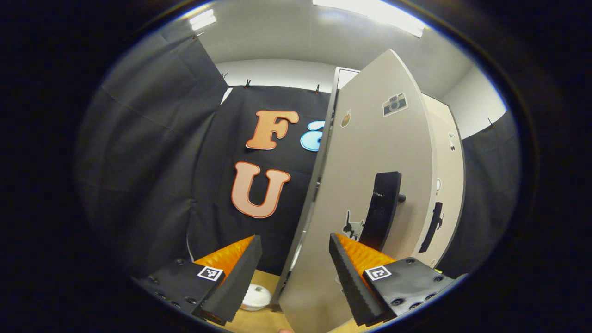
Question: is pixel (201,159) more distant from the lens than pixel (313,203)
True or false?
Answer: True

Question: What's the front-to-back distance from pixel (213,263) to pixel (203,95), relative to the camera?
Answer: by 26 in

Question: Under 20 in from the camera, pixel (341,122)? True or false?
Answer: True

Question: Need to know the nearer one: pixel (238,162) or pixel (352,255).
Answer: Closer: pixel (352,255)

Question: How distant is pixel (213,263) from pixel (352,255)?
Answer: I'd say 4 in.

